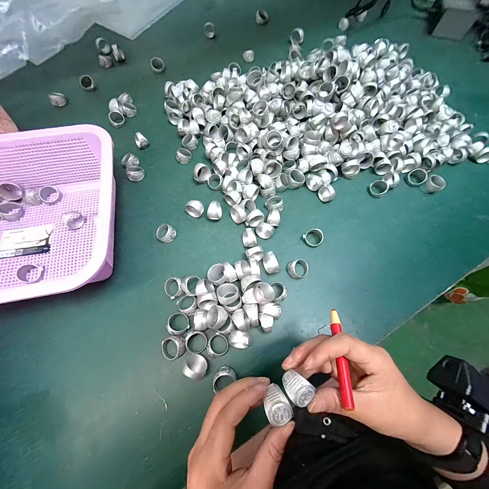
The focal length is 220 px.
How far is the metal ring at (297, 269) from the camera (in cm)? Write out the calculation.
Edge pixels: (286, 269), (309, 269)
True span: about 3.0 cm
Span in pixels = 309 - 286 = 23 px
Distance = focal length * true span / span in pixels = 220 * 3.0 / 23 = 28.7 cm
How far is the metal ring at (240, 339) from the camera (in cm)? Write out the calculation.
Edge pixels: (228, 339), (250, 339)
True span: about 2.6 cm
Span in pixels = 250 - 228 = 22 px
Distance = focal length * true span / span in pixels = 220 * 2.6 / 22 = 26.0 cm
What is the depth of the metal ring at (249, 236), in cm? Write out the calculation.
Edge pixels: (249, 227), (249, 248)
True span: about 2.8 cm
Span in pixels = 248 - 227 = 21 px
Distance = focal length * true span / span in pixels = 220 * 2.8 / 21 = 29.3 cm
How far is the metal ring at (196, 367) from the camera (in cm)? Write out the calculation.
Edge pixels: (195, 354), (195, 381)
True span: about 3.0 cm
Span in pixels = 381 - 354 = 27 px
Distance = focal length * true span / span in pixels = 220 * 3.0 / 27 = 24.4 cm
